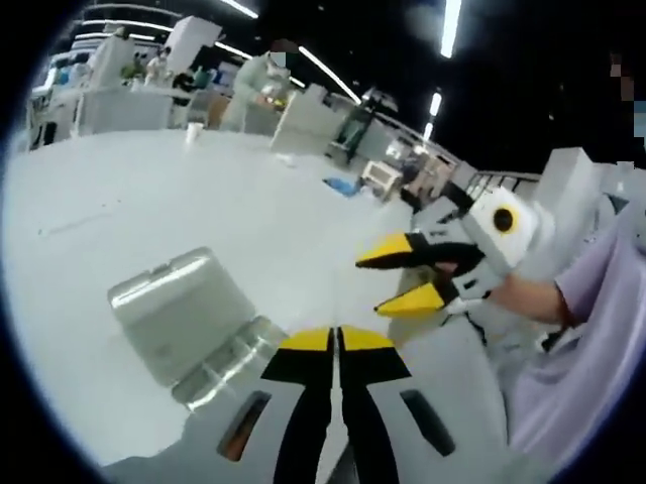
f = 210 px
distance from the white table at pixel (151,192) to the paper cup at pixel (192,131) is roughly 0.478 metres
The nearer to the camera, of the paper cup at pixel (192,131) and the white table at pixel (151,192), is the white table.
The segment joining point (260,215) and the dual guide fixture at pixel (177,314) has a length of 0.380 metres.
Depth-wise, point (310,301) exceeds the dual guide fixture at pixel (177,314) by 0.192 metres.
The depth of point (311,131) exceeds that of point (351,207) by 0.356 metres.
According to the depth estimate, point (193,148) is 0.694 metres from the camera.
